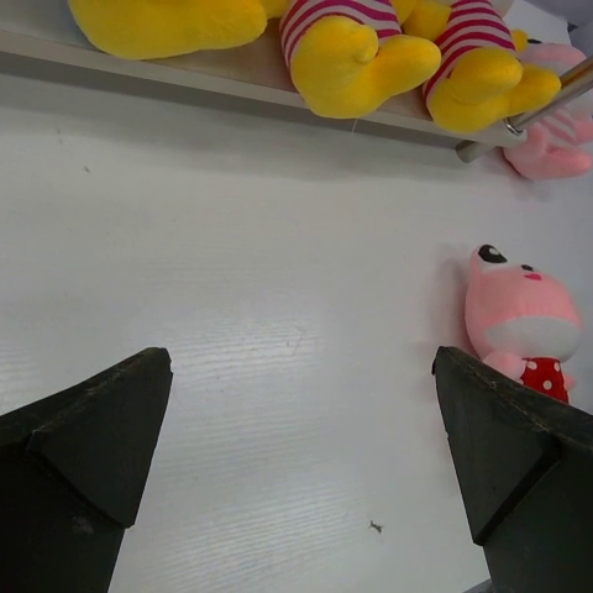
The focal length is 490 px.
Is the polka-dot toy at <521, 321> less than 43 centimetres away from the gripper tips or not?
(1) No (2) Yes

(2) Yes

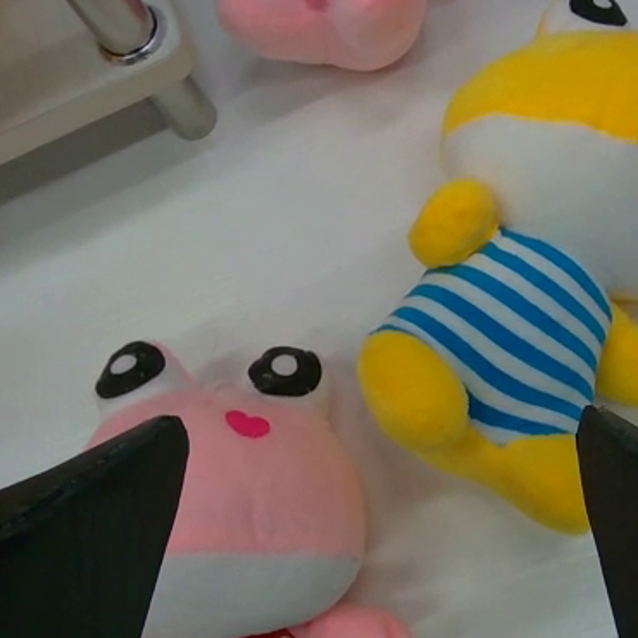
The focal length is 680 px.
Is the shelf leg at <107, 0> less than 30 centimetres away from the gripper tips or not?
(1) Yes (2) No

(1) Yes

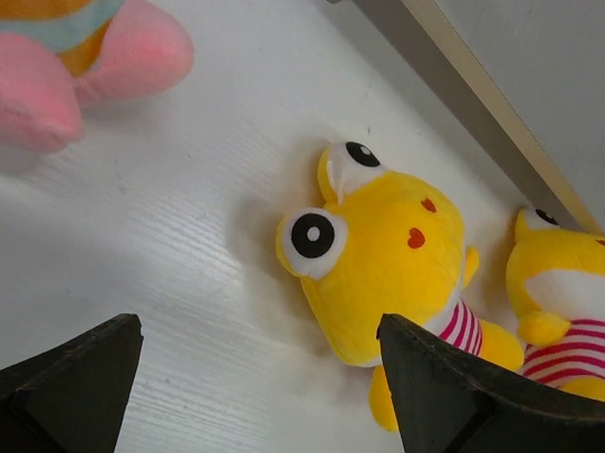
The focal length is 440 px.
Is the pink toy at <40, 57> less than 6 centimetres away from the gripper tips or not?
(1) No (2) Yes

(1) No

